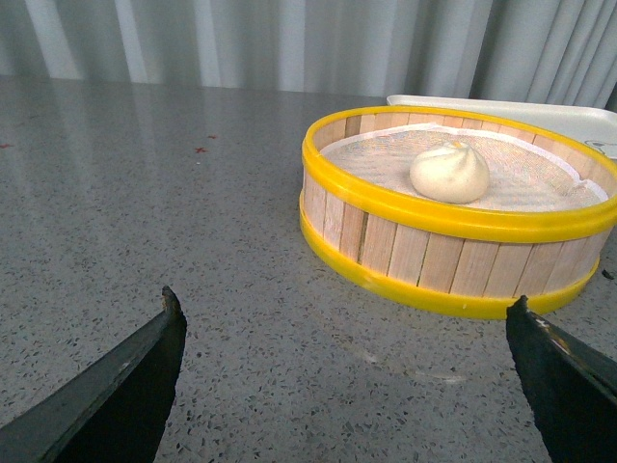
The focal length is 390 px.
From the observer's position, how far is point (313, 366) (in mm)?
186

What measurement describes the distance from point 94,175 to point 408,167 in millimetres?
293

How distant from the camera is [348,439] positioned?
0.15m

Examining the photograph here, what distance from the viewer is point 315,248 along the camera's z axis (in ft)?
0.87

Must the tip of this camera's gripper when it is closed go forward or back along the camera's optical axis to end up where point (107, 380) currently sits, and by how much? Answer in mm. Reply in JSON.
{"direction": "back", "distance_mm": 32}

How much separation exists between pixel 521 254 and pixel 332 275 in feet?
0.36

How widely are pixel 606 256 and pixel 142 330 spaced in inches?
12.89

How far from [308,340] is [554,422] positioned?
130 millimetres

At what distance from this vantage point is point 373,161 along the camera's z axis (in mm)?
342

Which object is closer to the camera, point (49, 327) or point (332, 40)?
point (49, 327)

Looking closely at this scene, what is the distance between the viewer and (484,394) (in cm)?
17.6

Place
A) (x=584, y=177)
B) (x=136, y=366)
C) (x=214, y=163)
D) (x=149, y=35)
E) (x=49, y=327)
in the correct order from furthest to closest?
1. (x=149, y=35)
2. (x=214, y=163)
3. (x=584, y=177)
4. (x=49, y=327)
5. (x=136, y=366)

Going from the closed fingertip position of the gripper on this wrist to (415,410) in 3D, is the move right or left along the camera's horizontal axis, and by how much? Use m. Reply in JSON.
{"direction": "right", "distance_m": 0.038}

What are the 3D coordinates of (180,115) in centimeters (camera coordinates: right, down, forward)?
(-18.9, -18.1, 56.9)

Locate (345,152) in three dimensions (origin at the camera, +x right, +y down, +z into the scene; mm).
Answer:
(33, -74, 340)

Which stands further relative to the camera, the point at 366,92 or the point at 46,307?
the point at 366,92

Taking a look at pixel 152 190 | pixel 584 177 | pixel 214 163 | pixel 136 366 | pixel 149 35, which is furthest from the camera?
pixel 149 35

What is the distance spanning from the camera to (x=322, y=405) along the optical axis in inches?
6.60

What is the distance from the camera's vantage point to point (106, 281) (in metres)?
0.23

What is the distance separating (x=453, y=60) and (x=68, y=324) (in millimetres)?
710

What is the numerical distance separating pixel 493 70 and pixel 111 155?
660mm

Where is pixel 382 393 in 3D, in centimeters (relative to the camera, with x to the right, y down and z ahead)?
(3.4, 7.1, 17.4)

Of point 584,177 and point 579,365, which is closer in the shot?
point 579,365

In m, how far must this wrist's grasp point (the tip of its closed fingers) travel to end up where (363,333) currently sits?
0.11

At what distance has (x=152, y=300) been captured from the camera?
0.721 ft

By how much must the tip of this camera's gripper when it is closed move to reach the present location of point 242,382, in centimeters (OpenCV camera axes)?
(-3.9, 4.5, 7.4)

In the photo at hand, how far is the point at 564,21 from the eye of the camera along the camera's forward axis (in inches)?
24.56
